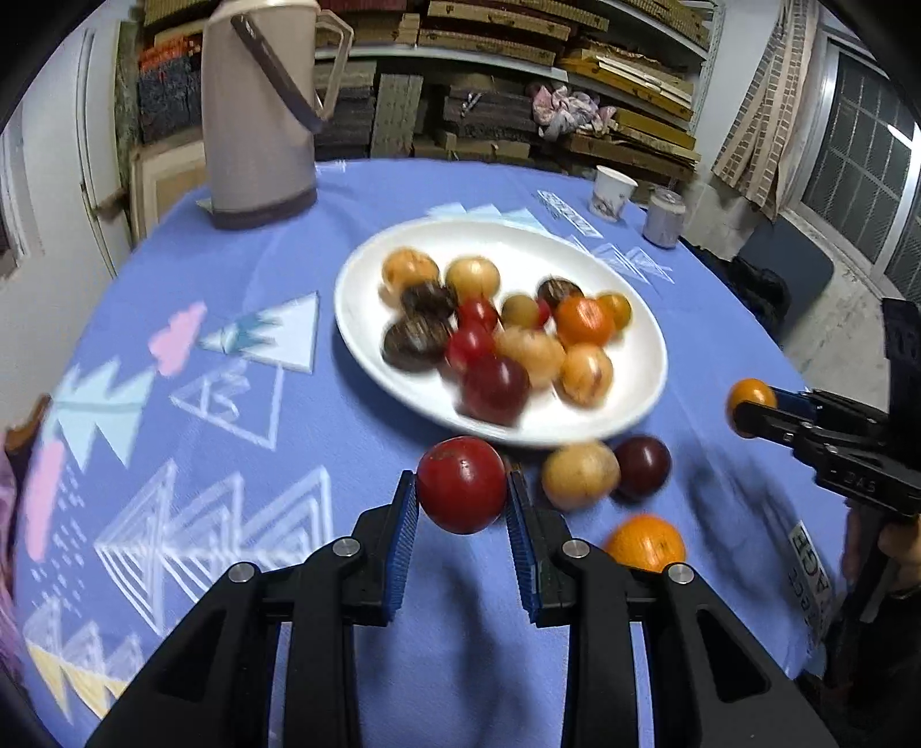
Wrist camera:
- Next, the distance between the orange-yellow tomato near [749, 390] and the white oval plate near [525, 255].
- ~24.7 cm
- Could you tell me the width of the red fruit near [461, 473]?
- ~3.0 cm
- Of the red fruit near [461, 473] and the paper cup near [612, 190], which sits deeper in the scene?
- the paper cup
